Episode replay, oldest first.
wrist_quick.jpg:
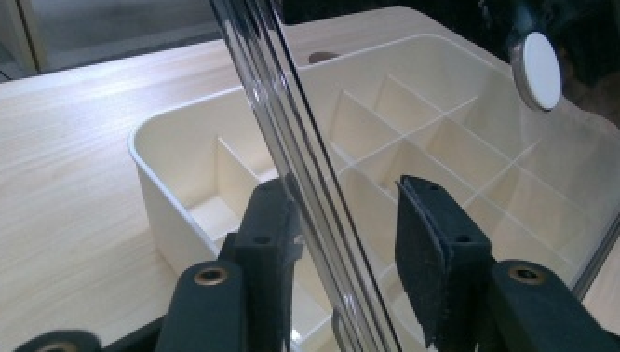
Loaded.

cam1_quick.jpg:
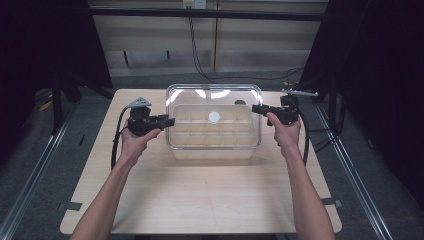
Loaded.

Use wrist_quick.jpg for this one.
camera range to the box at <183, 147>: 0.233 meters.
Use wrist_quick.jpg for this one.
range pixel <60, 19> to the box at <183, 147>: 1.633 meters.
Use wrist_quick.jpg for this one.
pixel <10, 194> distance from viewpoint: 0.246 meters.
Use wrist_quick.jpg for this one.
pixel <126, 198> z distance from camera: 0.262 meters.
